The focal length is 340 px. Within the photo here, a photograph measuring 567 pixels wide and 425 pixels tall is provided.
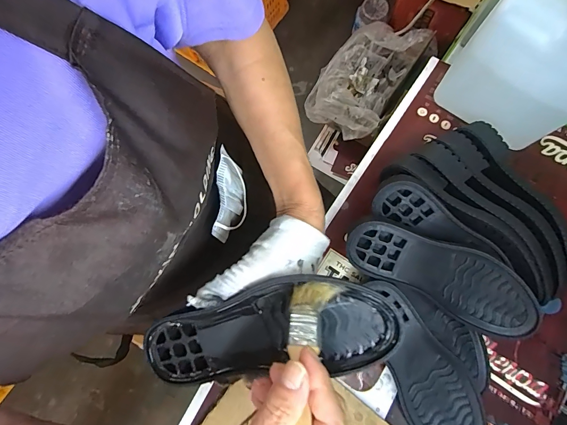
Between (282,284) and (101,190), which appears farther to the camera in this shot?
(282,284)

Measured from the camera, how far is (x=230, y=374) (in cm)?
27.3

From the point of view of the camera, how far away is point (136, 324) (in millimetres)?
410

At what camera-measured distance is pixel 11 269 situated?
0.176m

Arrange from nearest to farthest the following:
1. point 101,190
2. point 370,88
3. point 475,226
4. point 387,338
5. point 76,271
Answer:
1. point 101,190
2. point 76,271
3. point 387,338
4. point 475,226
5. point 370,88

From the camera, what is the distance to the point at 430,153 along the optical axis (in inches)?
14.55

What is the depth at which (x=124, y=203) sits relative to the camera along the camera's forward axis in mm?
172

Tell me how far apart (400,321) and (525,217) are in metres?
0.203

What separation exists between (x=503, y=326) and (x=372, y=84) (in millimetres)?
943

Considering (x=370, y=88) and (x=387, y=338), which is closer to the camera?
(x=387, y=338)

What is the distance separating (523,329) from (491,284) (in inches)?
2.26

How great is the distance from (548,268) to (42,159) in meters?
0.426

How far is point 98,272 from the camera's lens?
0.632 ft

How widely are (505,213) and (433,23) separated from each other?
0.979 meters

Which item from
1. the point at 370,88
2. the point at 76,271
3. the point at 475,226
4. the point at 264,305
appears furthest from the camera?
the point at 370,88

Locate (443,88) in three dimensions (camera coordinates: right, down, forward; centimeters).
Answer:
(19.4, -15.0, 40.9)

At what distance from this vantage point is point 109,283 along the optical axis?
19.9cm

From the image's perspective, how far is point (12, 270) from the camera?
0.176 m

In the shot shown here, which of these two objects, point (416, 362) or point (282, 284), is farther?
point (416, 362)

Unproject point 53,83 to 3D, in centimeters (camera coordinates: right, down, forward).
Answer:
(-11.0, -6.2, 16.2)

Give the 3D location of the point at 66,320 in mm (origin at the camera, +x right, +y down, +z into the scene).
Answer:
(-131, 65, 204)

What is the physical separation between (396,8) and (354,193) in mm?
932

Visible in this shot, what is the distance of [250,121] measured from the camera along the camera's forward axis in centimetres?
32.5
